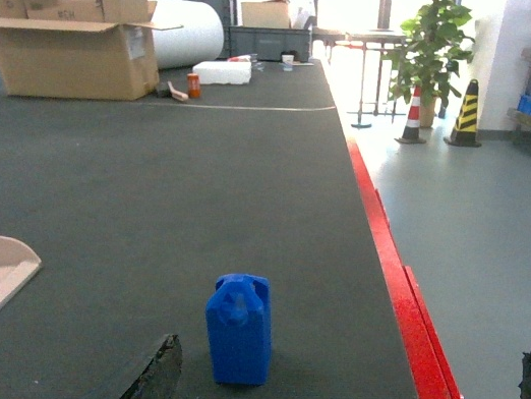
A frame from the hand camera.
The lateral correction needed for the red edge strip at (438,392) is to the right.
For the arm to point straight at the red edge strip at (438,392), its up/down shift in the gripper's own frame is 0.234 metres down.
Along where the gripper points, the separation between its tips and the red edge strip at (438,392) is 0.167 metres.
